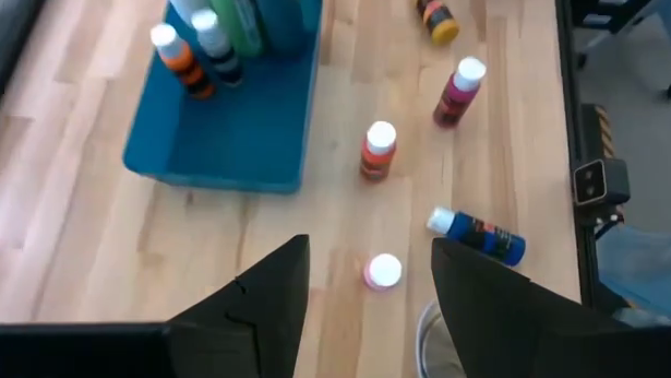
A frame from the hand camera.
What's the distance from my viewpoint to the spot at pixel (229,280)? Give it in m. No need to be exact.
0.39
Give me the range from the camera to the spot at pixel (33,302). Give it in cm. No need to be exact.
39
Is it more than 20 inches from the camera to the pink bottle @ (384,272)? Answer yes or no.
No.
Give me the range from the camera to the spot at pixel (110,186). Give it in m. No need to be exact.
0.42
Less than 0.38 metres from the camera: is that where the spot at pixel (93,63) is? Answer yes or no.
No.
